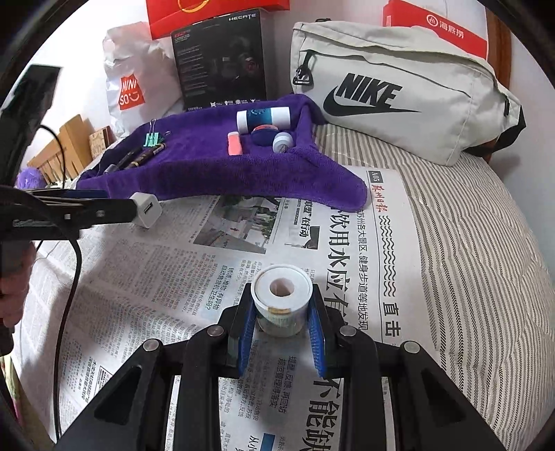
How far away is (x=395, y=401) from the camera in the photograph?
5.1cm

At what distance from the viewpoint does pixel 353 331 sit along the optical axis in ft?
0.253

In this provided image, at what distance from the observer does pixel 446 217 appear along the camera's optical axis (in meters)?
0.166

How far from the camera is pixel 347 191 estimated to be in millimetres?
163

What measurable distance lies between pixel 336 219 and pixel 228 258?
0.089 metres

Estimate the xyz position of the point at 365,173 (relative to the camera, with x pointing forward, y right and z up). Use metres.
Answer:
(0.197, 0.083, 0.062)

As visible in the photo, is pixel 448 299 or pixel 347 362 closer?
pixel 347 362

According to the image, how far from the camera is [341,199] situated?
0.548 feet

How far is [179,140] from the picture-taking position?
30.5 cm

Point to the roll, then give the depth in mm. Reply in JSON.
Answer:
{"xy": [282, 290], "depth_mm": 106}

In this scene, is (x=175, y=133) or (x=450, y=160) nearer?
(x=450, y=160)

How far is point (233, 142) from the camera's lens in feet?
0.801

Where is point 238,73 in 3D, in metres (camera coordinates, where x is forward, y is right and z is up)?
(0.343, -0.091, 0.337)

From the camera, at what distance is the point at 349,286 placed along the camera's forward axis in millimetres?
128

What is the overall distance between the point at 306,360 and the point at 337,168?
138 millimetres

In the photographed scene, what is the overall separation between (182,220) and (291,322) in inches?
5.44

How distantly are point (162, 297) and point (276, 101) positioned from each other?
326 mm

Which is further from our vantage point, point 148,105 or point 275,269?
point 148,105
